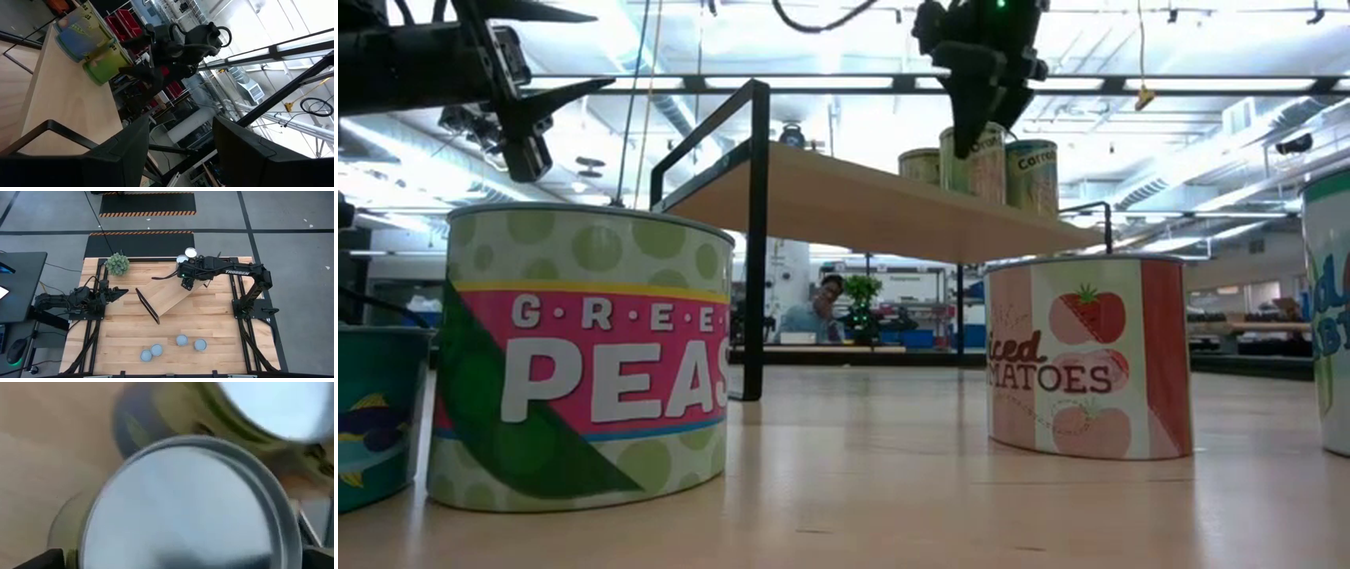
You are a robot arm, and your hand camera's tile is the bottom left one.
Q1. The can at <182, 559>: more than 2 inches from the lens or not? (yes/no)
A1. yes

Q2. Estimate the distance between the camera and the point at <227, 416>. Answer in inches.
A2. 4

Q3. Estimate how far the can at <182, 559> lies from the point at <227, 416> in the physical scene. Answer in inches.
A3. 2

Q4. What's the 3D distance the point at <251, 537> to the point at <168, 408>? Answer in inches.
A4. 2

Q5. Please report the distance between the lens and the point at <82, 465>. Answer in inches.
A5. 7

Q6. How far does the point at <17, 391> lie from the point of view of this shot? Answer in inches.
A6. 7

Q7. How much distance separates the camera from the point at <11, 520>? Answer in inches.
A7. 6

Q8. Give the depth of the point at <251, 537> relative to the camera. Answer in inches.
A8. 4

